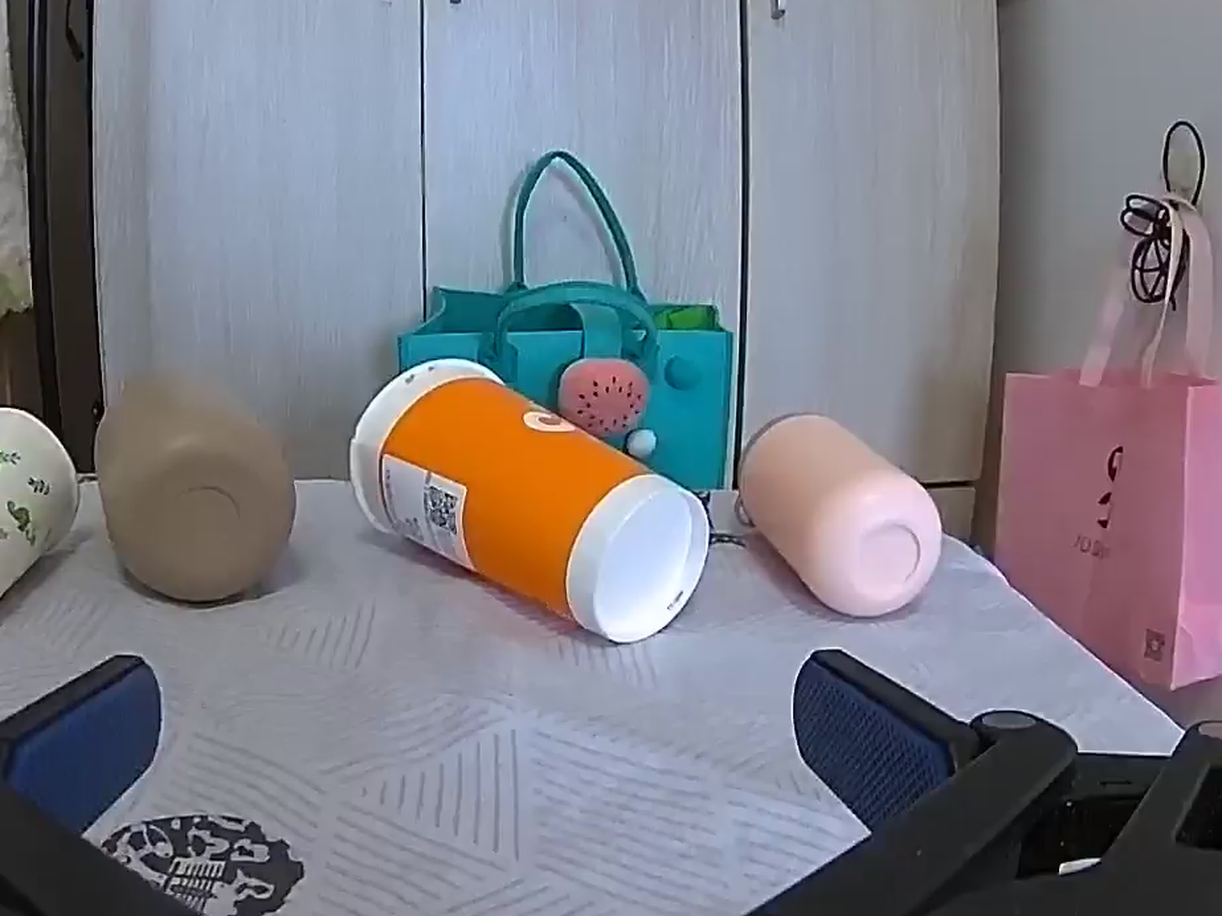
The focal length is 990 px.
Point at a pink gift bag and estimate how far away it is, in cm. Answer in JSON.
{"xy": [1116, 522], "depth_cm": 76.2}
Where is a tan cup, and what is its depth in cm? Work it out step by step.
Location: (195, 490)
Edge pixels: (99, 489), (294, 489)
Span in pixels = 294 - 99 = 195 px
Real span ~ 7.6 cm
Depth = focal length * real span / span in pixels = 990 * 7.6 / 195 = 38.6 cm
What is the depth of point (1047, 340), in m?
1.01
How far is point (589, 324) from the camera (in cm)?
85.7
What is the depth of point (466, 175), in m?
1.00
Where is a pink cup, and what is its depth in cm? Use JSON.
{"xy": [844, 511], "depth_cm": 35.1}
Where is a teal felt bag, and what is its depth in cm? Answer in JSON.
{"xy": [695, 417], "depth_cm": 87.0}
